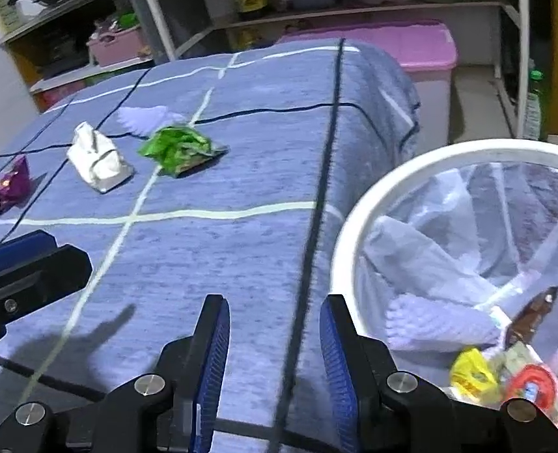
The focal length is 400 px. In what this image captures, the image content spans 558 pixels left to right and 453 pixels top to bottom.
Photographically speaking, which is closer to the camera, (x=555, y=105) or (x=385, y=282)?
(x=385, y=282)

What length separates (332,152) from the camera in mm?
319

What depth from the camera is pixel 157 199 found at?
32.9cm

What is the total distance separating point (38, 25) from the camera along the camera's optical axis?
1109 mm

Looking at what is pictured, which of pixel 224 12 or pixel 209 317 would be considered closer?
pixel 209 317

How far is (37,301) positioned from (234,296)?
12.4 cm

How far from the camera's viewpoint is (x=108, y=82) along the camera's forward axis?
65.4 cm

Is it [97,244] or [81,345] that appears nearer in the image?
[81,345]

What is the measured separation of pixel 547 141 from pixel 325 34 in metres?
0.772

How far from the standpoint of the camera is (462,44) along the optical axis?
1.234 metres

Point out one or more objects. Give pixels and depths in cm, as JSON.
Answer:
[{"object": "green wrapper", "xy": [180, 148], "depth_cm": 33.4}, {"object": "white crumpled packet", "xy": [98, 159], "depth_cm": 35.6}, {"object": "pink storage box", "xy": [404, 45], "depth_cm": 95.0}, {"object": "lilac tissue", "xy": [144, 117], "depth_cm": 40.5}, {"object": "purple wrapper", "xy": [12, 182], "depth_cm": 38.2}]

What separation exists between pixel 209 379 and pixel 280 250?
0.167 metres

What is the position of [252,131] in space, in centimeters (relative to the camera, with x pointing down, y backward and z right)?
(-9.0, -37.4, -2.5)

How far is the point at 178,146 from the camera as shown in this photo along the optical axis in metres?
0.342

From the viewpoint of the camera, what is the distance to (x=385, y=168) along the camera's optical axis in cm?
38.6

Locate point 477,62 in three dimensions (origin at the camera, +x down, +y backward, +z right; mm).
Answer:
(-597, -1261, 737)

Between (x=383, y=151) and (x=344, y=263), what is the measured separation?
195mm

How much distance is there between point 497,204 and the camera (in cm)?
30.2
